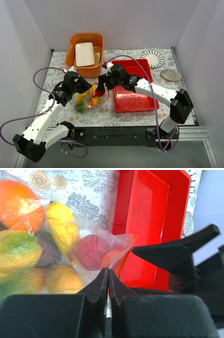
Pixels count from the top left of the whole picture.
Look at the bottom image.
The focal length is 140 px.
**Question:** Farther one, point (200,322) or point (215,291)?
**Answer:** point (215,291)

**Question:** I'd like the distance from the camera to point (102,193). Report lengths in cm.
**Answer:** 36.1 cm

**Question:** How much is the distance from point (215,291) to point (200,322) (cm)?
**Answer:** 13.0 cm

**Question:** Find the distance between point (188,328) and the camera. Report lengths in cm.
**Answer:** 2.8 cm

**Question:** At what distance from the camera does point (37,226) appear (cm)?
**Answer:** 21.6 cm

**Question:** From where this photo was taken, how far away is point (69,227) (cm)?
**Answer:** 23.6 cm

